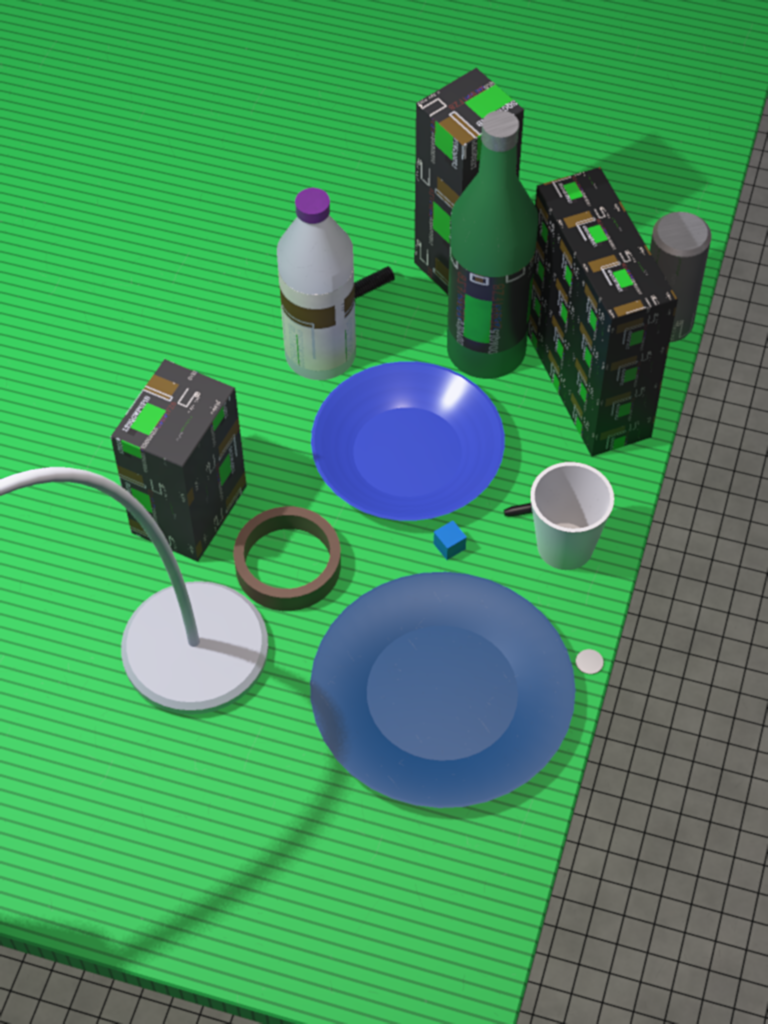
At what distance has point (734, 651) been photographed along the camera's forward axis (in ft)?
8.207

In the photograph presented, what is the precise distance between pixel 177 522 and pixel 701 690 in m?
0.984

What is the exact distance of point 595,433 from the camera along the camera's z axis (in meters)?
1.774

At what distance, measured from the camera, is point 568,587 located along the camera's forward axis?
173.2 centimetres

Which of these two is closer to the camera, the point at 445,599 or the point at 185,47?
the point at 445,599

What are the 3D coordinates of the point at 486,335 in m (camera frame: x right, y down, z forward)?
(0.094, -0.161, 1.799)

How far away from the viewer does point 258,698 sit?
65.95 inches

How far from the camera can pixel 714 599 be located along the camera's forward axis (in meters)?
2.543

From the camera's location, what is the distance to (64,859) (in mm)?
1597

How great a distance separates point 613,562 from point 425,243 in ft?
1.216

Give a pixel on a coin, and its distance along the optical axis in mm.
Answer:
(589, 662), 1690 mm

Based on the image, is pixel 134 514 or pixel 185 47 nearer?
pixel 134 514

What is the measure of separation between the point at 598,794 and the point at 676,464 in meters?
0.501

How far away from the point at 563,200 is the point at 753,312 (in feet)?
3.775

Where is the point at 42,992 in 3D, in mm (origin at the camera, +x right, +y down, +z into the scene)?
(-393, 552, 2267)

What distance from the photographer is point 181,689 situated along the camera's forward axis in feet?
5.446

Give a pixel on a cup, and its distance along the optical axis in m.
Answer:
[571, 508], 1.747 m

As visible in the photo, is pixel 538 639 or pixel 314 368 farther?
pixel 314 368

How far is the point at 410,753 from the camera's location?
164.2 cm
